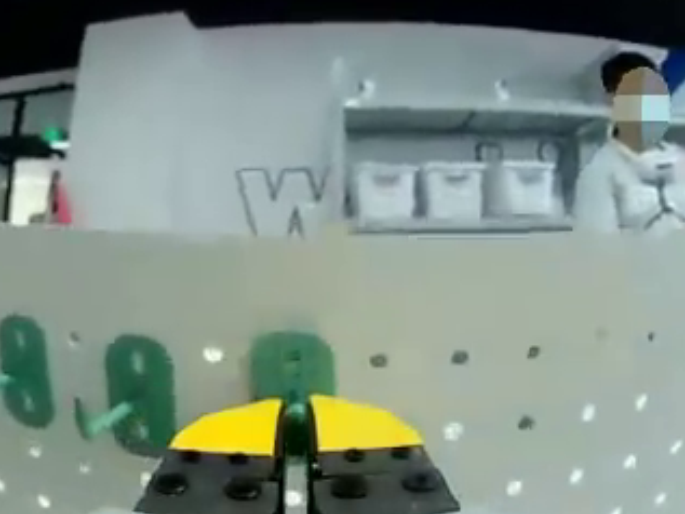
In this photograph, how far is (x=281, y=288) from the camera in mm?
140

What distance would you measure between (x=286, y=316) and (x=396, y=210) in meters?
1.951

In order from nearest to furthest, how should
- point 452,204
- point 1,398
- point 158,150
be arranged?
point 1,398
point 452,204
point 158,150

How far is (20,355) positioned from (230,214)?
102.00 inches

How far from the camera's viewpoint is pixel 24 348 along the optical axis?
0.457 feet

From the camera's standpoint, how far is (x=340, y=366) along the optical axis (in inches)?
5.55

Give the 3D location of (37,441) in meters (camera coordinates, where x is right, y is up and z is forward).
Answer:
(-0.115, -0.078, 0.140)

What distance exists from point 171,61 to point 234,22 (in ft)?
1.727

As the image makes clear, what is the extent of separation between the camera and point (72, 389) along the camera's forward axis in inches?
5.51

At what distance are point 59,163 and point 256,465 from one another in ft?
12.613

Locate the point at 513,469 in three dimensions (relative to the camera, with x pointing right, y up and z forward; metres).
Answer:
(0.061, -0.077, 0.143)

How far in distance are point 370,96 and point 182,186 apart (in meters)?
1.296

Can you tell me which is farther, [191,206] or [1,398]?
[191,206]

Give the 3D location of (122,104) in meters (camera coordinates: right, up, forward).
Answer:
(-1.360, 0.917, 2.481)

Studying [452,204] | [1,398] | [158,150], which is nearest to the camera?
[1,398]

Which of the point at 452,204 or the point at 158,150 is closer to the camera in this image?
the point at 452,204

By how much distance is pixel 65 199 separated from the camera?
2336 millimetres

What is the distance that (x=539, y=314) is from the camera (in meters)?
0.142

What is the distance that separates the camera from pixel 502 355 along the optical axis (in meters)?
0.142

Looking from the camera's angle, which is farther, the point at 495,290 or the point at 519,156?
the point at 519,156

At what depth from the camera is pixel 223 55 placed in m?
2.656

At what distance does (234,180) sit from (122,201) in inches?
27.33

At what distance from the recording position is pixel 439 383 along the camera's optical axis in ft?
0.464
